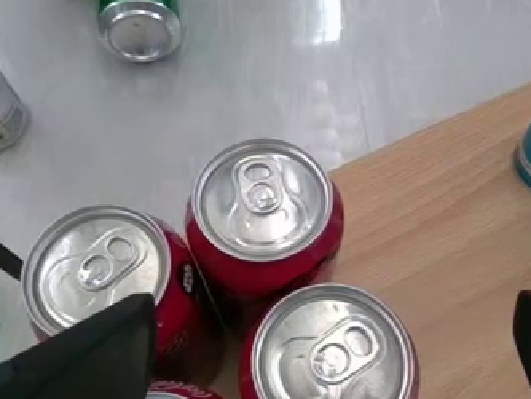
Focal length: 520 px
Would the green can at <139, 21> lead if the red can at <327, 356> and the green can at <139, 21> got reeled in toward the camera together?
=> no
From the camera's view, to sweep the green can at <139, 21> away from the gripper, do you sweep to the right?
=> no
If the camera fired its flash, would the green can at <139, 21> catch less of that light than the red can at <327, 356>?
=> yes
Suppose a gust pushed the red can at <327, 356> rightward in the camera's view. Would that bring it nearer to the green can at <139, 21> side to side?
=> no
